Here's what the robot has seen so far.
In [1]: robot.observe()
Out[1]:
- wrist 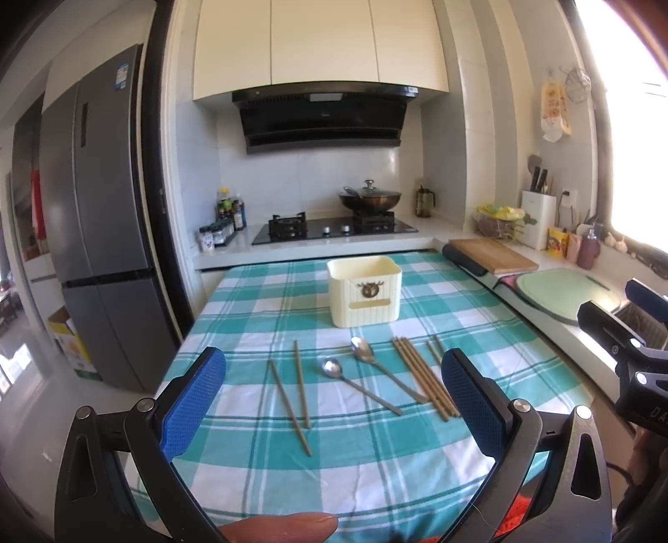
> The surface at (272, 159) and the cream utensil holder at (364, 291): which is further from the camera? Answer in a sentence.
Of the surface at (272, 159) and the cream utensil holder at (364, 291), the more remote from the camera is the surface at (272, 159).
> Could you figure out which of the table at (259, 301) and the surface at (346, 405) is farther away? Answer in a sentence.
Depth comparison of the table at (259, 301) and the surface at (346, 405): the farther is the table at (259, 301).
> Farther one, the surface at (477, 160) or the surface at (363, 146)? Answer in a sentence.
From the camera's viewpoint, the farther of the surface at (477, 160) and the surface at (363, 146) is the surface at (363, 146).
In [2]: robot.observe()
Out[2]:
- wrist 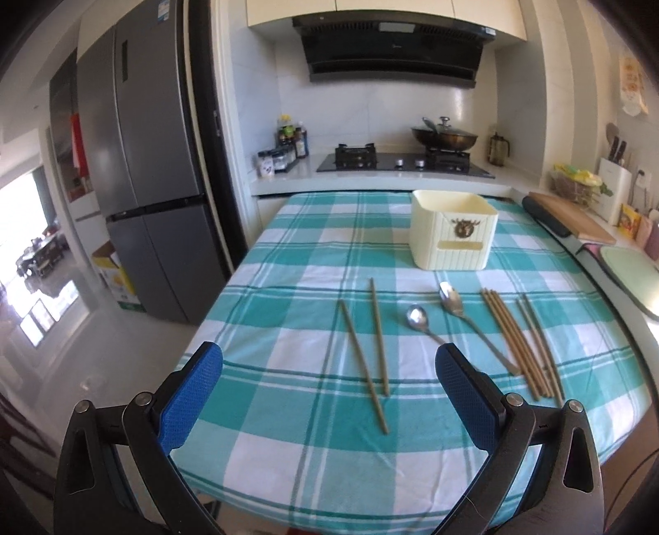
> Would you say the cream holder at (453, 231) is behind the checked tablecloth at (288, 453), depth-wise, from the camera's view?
Yes
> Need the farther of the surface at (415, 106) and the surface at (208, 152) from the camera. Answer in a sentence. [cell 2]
Of the two, the surface at (415, 106) and the surface at (208, 152), the farther is the surface at (415, 106).
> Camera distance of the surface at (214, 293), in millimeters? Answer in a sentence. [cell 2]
The distance from the camera to the surface at (214, 293) is 1176 mm.
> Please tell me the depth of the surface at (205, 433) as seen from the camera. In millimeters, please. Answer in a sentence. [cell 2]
Along the camera's viewing axis, the surface at (205, 433) is 234 mm out.
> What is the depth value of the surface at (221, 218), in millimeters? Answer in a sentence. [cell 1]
The camera is separated from the surface at (221, 218) by 1263 mm.
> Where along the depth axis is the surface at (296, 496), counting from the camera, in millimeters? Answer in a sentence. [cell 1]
In camera coordinates, the surface at (296, 496) has a depth of 230 mm.
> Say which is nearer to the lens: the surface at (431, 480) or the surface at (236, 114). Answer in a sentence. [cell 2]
Looking at the surface at (431, 480) and the surface at (236, 114), the camera sits closer to the surface at (431, 480).
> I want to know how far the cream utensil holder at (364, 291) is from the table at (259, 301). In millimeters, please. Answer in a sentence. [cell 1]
The actual distance between the cream utensil holder at (364, 291) and the table at (259, 301) is close to 330 mm.
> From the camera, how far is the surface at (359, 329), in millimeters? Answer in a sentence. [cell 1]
The distance from the camera to the surface at (359, 329) is 580 mm.
